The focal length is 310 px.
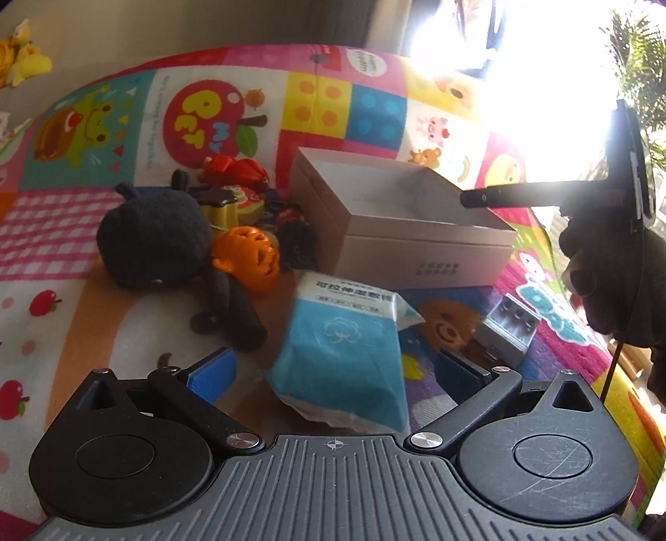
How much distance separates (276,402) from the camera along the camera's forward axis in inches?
6.41

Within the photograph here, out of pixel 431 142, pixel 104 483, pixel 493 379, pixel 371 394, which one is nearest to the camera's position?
pixel 104 483

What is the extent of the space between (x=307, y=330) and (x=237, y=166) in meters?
0.26

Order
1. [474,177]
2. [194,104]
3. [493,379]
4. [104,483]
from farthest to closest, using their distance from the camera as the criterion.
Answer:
[474,177] → [194,104] → [493,379] → [104,483]

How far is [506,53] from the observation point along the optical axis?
6.056ft

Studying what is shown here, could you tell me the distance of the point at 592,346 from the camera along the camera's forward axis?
246mm

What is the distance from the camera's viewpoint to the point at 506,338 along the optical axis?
21.8 centimetres

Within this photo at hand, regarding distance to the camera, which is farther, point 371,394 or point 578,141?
point 578,141

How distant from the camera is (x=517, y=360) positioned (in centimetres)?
21.3

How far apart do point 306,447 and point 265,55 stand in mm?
498

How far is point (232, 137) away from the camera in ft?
1.25

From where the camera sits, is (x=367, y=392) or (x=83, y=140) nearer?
(x=367, y=392)

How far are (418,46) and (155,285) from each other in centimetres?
87.1

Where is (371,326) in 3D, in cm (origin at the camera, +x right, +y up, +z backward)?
(2.0, -2.7, -16.2)

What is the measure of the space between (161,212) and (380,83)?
412 millimetres

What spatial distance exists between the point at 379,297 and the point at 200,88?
1.243 ft

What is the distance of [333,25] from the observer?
705mm

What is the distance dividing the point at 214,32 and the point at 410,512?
132.4 cm

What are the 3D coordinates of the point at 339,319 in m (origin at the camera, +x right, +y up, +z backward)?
(0.003, -0.023, -0.162)

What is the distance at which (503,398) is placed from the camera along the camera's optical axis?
7.5cm

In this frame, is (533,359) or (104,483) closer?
(104,483)

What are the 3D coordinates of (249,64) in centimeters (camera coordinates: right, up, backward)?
(-12.3, 30.8, -36.6)

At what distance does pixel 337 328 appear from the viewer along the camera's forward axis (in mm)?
157
